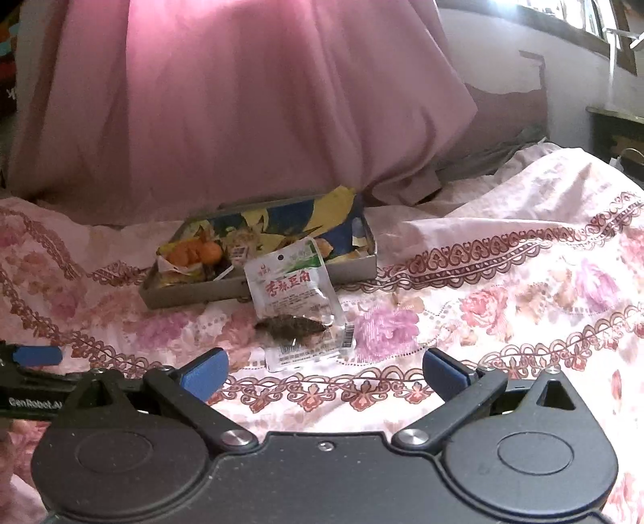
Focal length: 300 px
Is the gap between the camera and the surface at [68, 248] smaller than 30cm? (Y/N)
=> N
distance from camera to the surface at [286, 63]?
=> approximately 53.8cm
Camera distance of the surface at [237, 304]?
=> approximately 40.2cm
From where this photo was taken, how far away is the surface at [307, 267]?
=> approximately 37.4cm
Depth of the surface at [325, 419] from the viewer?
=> approximately 24.8cm
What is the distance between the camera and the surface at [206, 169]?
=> approximately 72.8cm
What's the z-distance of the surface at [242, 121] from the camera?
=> approximately 66.7cm
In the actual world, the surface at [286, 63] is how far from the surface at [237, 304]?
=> approximately 52.9cm
